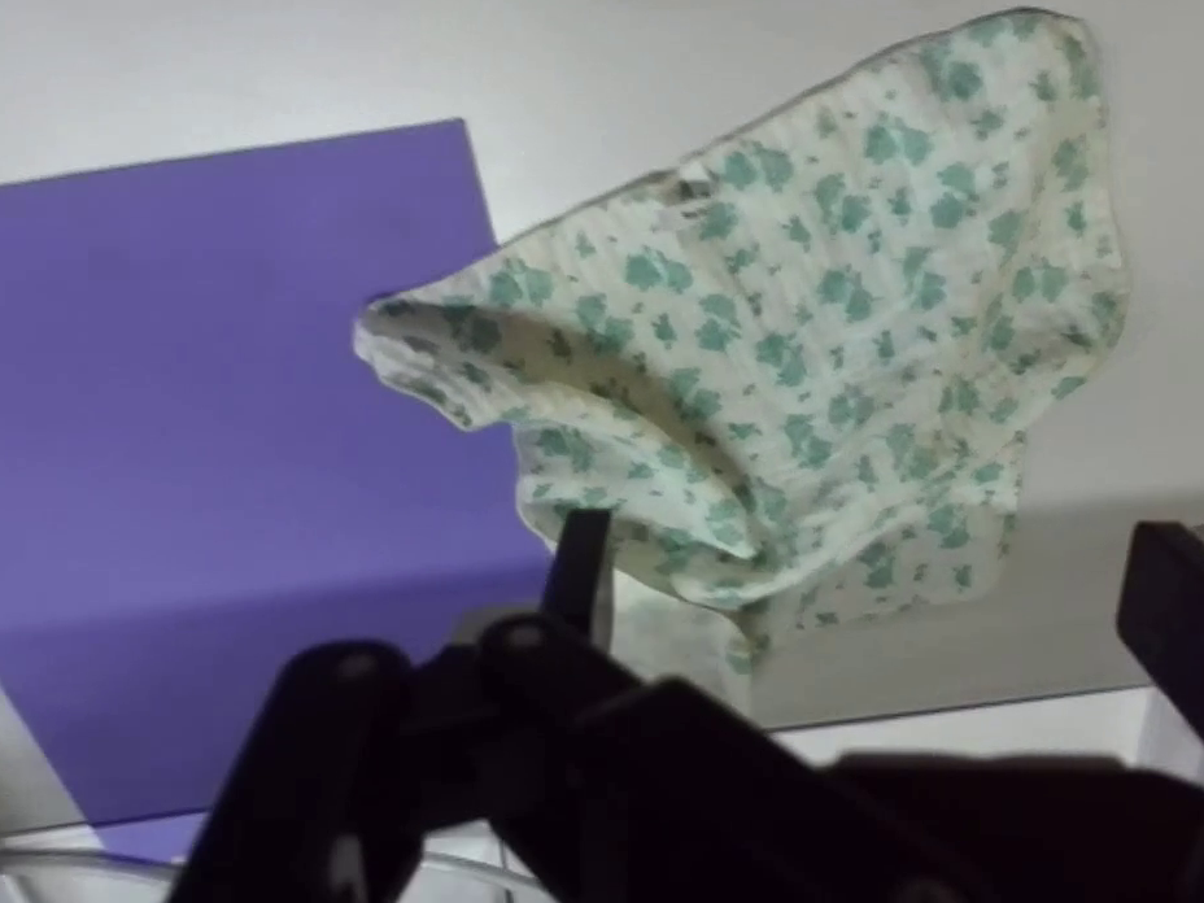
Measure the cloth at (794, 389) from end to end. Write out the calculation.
Actual size: about 27.5 cm
Edges: (526, 522), (1118, 230)
Size in the image = sqrt((1118 - 526)^2 + (522 - 230)^2) = 660 px
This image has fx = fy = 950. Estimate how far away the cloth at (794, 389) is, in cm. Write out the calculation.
Distance = focal length * actual size / size in the image = 950 * 27.5 / 660 = 39.6 cm
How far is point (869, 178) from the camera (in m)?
0.37
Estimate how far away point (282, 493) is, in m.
0.40
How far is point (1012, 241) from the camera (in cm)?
37.3
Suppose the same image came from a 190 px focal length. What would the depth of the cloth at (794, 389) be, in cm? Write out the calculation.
Distance = focal length * actual size / size in the image = 190 * 27.5 / 660 = 7.9 cm
